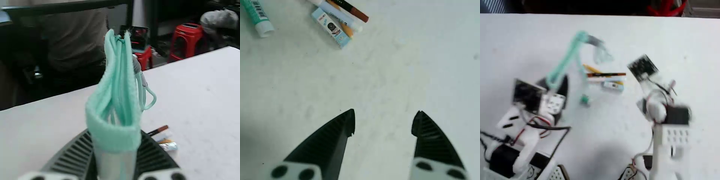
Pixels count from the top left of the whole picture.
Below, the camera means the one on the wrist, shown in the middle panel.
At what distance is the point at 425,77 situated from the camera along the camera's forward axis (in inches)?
12.06

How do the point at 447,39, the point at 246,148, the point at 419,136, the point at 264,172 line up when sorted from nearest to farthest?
1. the point at 264,172
2. the point at 419,136
3. the point at 246,148
4. the point at 447,39

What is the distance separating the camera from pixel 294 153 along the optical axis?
0.293 feet

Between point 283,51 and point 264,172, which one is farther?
point 283,51

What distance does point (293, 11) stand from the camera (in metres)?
0.237

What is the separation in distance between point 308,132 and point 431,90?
22.3 cm

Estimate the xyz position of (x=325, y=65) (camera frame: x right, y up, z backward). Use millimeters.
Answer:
(-48, 33, -253)

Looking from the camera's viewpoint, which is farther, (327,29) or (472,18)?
(472,18)

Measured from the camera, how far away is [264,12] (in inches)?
8.65

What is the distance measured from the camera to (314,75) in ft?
0.815

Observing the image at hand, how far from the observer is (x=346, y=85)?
26.4cm

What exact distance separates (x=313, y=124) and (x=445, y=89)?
24.5 cm

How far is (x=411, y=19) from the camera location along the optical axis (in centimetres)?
29.4

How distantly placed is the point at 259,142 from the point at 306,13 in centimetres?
19.0

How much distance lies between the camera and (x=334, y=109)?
260mm

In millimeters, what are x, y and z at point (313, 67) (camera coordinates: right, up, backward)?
(-64, 29, -248)

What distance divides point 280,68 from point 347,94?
0.332 ft
